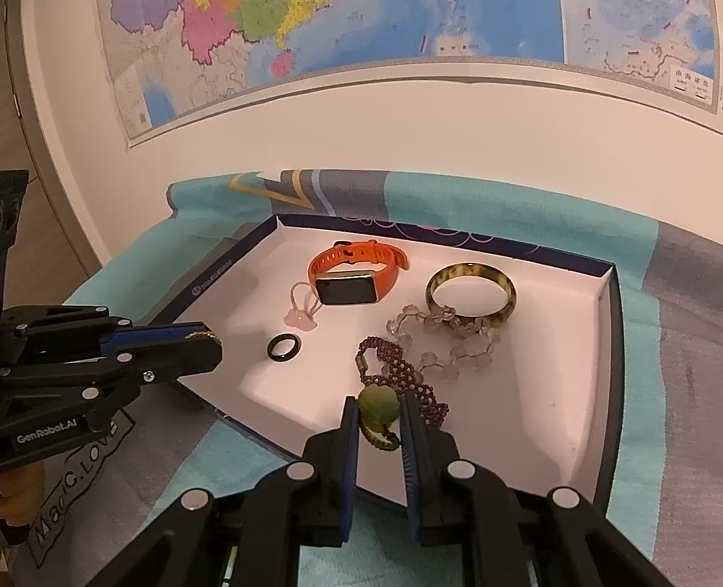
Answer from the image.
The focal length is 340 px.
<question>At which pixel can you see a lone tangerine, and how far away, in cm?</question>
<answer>This photo doesn't show any lone tangerine.</answer>
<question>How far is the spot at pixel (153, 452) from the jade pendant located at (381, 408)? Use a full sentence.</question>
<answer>The distance from the spot at pixel (153, 452) to the jade pendant located at (381, 408) is 16.3 cm.</answer>
